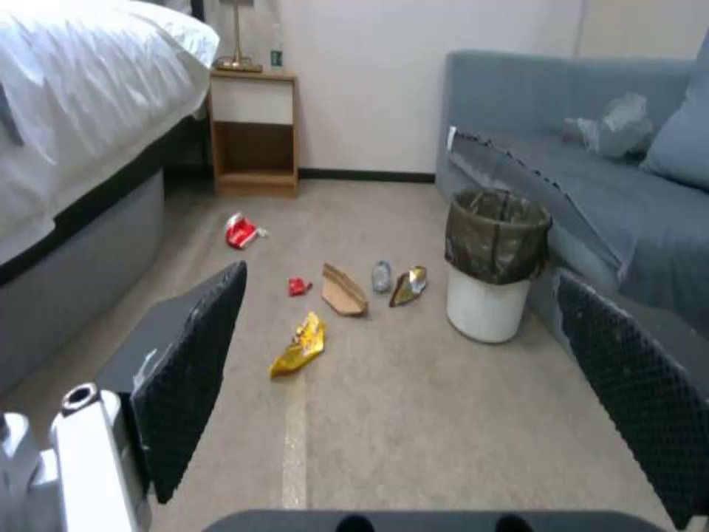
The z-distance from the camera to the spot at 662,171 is 4 ft.
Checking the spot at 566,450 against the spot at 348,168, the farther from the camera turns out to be the spot at 348,168.
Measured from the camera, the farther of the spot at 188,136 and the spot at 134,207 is the spot at 188,136.
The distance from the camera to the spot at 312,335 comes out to 3 ft.
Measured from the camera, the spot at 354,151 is 7 ft away.
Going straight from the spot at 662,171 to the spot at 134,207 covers 6 ft.
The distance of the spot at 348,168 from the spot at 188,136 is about 3 ft.
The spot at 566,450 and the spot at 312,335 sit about 2 ft from each other.
